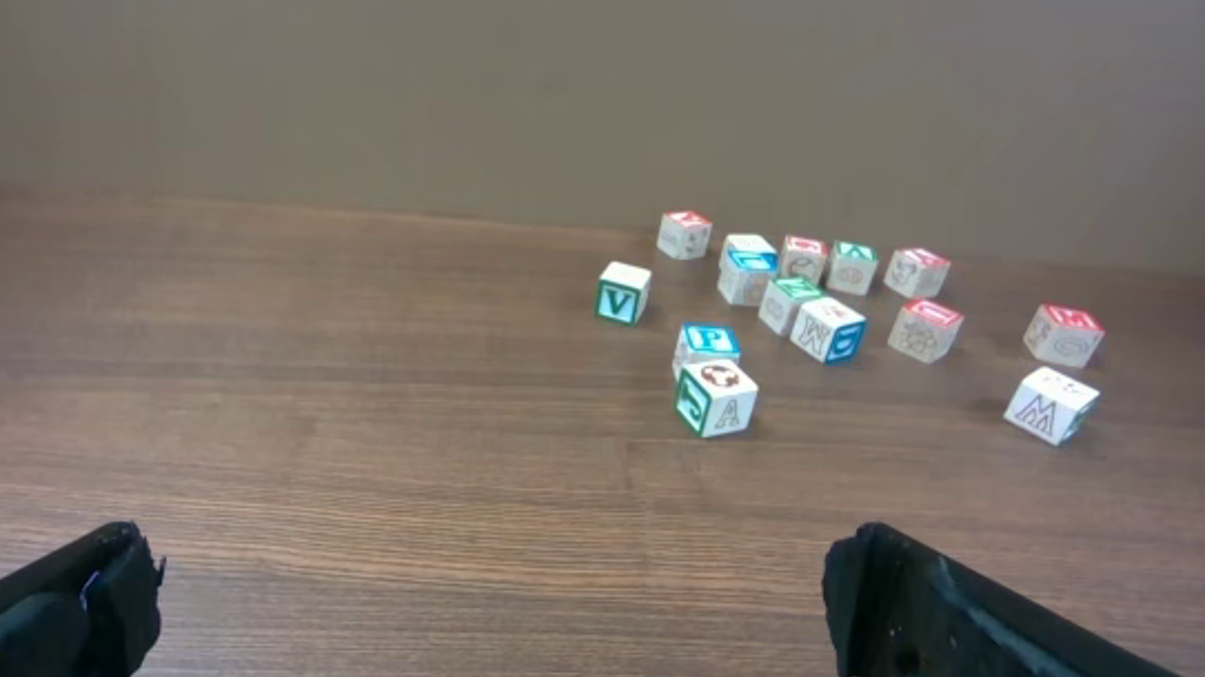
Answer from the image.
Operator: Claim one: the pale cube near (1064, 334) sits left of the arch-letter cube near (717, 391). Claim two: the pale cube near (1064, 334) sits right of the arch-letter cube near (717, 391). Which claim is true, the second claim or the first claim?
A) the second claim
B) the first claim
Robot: A) the second claim
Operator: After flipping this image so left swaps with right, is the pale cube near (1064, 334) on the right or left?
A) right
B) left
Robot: B) left
